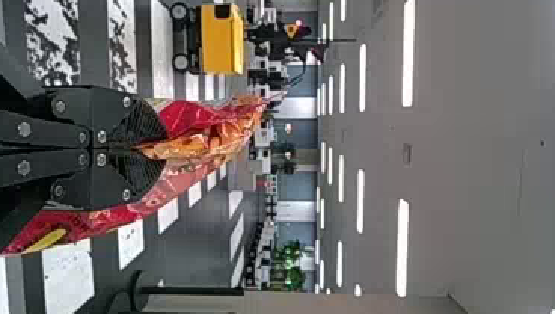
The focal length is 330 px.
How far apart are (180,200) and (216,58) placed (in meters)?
1.64

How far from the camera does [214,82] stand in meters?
5.39

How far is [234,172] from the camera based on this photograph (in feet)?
22.33

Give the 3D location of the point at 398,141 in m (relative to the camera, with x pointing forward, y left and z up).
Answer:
(4.318, -1.585, 0.209)

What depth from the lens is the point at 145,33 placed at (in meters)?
2.78

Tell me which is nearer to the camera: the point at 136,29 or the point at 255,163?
the point at 136,29

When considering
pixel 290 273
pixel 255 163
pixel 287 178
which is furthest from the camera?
pixel 287 178

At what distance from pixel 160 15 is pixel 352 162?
5279 millimetres

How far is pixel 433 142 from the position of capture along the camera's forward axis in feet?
10.79

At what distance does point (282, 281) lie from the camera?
1000.6 centimetres

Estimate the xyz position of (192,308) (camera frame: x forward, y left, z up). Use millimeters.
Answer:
(2790, 728, -1293)

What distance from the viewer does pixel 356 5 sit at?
22.078 ft

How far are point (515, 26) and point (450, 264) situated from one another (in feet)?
6.55

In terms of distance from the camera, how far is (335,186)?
9349 millimetres

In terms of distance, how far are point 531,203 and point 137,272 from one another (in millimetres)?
2845

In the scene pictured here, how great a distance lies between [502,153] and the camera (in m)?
2.24

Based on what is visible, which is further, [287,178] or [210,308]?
[287,178]

